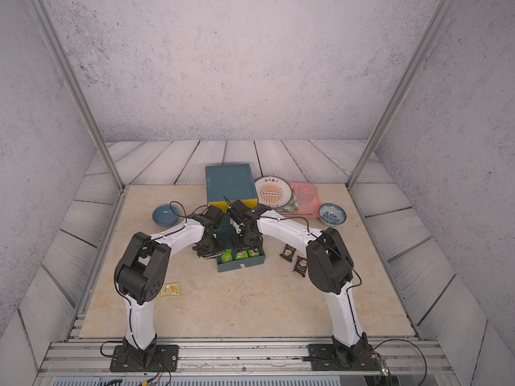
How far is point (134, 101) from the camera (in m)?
0.943
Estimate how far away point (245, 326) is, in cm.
81.3
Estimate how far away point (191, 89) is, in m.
0.913
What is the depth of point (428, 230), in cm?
80.8
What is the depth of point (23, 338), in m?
0.672
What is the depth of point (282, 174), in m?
1.228
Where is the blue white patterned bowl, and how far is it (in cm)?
(328, 213), 110.0 cm
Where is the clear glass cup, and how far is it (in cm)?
(306, 192), 114.5 cm
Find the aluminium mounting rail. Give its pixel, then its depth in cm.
(198, 358), 76.1 cm
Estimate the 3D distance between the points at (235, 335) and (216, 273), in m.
0.220
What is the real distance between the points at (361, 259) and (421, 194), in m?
0.321
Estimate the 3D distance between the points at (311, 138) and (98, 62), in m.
0.876
